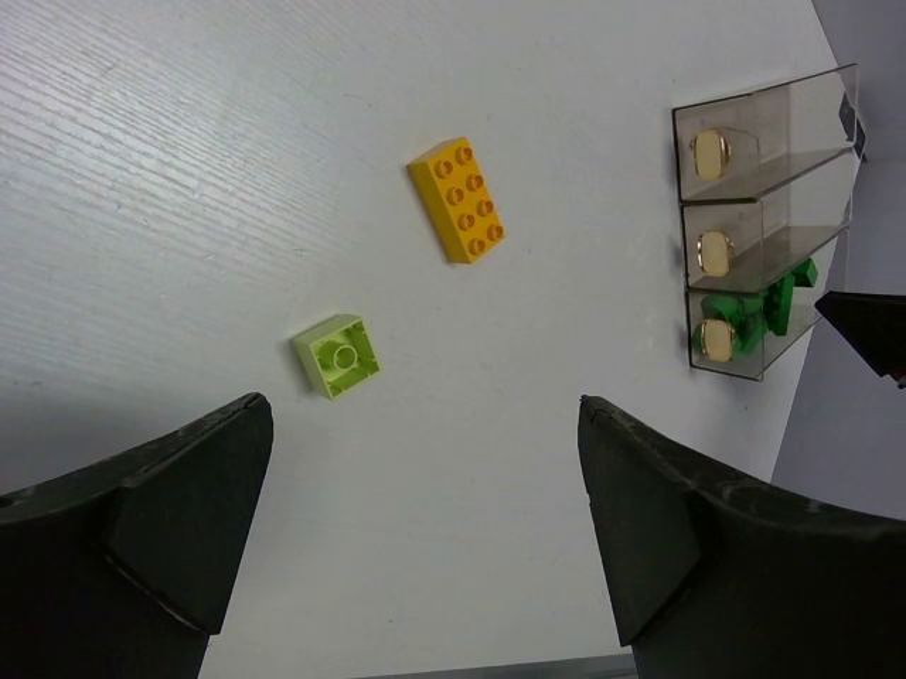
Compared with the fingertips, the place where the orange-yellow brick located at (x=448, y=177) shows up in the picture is higher.
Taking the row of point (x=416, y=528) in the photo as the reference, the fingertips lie above it.
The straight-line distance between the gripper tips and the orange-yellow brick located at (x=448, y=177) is 18.5 centimetres.
